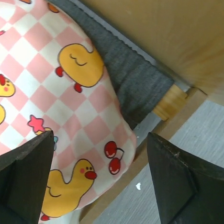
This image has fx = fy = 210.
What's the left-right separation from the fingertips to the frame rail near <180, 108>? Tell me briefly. 0.064 meters right, roughly.
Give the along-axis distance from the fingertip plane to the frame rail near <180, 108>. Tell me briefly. About 0.023 meters, forward only.
